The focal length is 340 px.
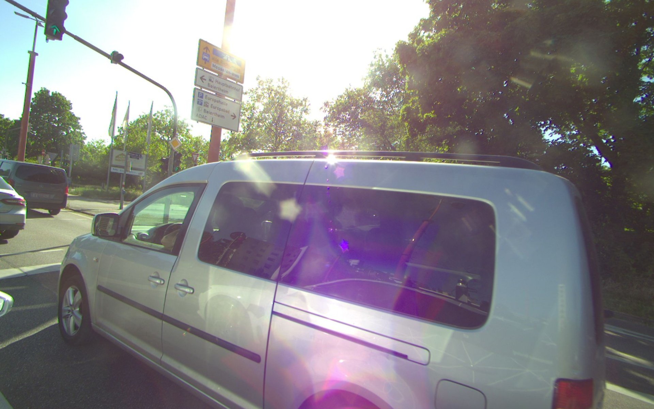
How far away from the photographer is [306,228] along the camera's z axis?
5.97 ft

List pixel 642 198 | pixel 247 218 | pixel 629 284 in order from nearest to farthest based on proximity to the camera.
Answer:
pixel 629 284 → pixel 247 218 → pixel 642 198

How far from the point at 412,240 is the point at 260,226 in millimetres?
1075

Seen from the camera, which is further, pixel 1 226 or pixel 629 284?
pixel 1 226

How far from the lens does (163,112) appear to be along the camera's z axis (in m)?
40.2

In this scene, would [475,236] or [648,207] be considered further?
[648,207]

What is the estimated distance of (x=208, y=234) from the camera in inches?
120

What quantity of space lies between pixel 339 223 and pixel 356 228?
10 centimetres

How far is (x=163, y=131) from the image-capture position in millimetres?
38039

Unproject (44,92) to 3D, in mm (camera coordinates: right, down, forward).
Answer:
(-45451, -18631, 53696)

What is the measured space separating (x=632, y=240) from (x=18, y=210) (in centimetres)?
964

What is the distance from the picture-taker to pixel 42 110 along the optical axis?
180 ft

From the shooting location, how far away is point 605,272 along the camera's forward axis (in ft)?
3.62

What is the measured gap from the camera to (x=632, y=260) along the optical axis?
121cm

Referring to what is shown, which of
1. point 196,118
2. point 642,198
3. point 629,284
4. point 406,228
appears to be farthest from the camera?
point 642,198

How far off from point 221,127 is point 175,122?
1319 inches

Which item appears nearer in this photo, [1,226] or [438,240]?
[438,240]

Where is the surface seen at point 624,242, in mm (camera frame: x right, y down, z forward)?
(1081, 102, 1225)

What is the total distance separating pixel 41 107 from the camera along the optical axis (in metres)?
52.0

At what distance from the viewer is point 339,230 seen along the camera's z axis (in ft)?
5.87

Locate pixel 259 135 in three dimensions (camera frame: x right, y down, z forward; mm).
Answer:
(-7252, -7930, 35455)

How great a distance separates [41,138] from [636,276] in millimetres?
66639

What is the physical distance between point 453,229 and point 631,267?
2.01 ft
